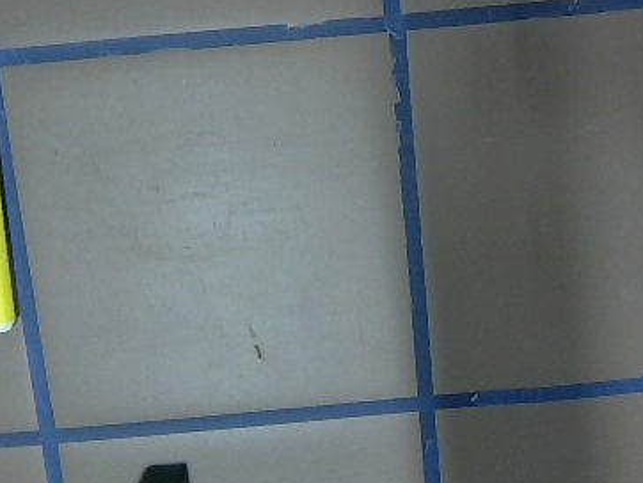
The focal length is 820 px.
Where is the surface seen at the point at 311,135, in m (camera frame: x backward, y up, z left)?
(-0.492, 0.064, 0.006)

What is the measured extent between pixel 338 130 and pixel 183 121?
9.2cm

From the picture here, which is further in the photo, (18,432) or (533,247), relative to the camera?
(18,432)

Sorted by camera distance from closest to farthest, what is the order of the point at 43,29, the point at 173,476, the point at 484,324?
the point at 173,476
the point at 43,29
the point at 484,324

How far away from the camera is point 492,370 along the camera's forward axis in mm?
523

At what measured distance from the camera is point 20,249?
517mm

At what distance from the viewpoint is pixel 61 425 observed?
545 millimetres

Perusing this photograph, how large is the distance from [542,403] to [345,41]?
0.260 metres

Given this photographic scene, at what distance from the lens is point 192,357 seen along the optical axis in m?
0.530

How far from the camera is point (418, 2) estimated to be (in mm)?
470

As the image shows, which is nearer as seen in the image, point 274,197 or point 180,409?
point 274,197

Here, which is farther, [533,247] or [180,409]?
[180,409]

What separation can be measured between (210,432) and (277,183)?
0.550 ft

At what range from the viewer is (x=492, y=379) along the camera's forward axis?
0.525 metres

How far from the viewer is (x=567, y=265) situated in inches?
19.86

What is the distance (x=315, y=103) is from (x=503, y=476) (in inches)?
10.61

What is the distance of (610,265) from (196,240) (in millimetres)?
256

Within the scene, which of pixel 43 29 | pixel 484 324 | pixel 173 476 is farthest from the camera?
pixel 484 324

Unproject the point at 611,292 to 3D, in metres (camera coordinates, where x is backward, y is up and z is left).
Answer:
(-0.507, -0.032, -0.181)

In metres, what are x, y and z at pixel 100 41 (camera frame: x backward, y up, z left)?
(-0.485, 0.117, 0.129)

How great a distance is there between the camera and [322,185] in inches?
19.67

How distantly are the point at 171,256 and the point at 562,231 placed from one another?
241mm

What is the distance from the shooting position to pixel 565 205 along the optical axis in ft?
1.625
